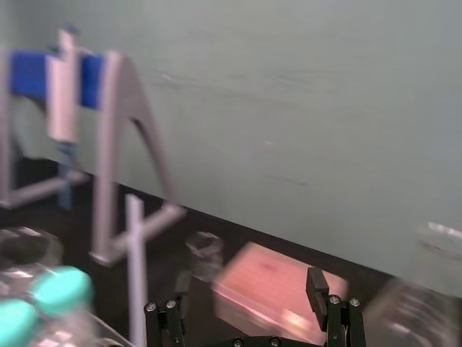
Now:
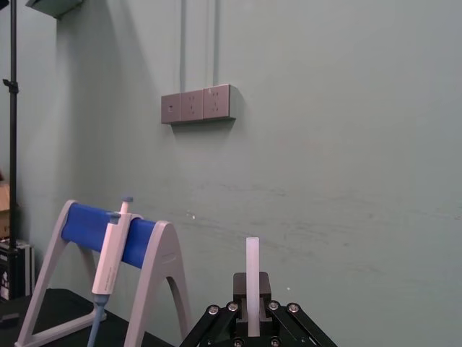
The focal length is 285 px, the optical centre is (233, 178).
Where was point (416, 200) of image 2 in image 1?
[414, 31]
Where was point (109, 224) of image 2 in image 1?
[52, 60]
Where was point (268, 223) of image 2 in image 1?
[248, 74]
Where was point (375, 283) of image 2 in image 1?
[355, 129]
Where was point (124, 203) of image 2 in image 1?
[67, 34]
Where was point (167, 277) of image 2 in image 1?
[134, 122]
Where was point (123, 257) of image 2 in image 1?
[82, 101]
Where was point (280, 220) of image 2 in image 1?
[261, 71]
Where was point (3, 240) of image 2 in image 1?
out of view
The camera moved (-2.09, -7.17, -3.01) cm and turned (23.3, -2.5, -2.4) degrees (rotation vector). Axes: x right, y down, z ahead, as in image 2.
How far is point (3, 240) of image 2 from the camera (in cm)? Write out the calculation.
In image 1: out of view, so can't triangulate
Depth ≈ 151.2 cm
